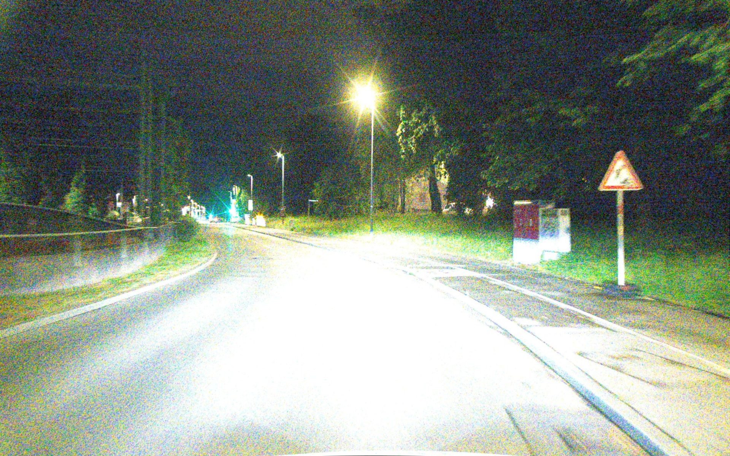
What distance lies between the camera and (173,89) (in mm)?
23518

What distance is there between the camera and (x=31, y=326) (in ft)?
23.5

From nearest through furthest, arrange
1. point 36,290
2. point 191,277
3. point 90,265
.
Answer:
1. point 36,290
2. point 90,265
3. point 191,277

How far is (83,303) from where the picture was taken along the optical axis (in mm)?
9192

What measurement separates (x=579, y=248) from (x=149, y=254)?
11.7 m

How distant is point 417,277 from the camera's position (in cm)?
1571

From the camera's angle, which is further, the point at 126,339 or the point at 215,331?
the point at 215,331

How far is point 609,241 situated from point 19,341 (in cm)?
1408

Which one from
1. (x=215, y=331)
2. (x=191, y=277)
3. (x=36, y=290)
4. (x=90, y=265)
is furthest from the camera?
(x=191, y=277)

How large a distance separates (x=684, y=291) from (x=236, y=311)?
305 inches

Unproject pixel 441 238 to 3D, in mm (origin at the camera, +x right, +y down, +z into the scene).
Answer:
(3166, 602, 27407)

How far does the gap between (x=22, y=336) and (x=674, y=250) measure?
1374cm

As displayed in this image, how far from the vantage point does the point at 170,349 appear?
6.69 m

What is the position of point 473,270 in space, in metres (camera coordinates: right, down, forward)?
(2.82, 1.20, 16.77)

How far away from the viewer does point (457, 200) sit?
37829mm

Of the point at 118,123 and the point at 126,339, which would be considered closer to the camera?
the point at 126,339

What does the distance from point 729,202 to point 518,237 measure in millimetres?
11827

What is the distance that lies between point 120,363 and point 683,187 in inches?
1096

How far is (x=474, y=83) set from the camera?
26.9m

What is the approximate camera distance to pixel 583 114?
17.9 metres

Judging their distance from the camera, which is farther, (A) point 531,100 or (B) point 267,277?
(A) point 531,100

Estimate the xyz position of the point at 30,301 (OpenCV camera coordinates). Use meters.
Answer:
(-4.57, 0.99, 8.25)

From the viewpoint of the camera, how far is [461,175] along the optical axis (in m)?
35.9
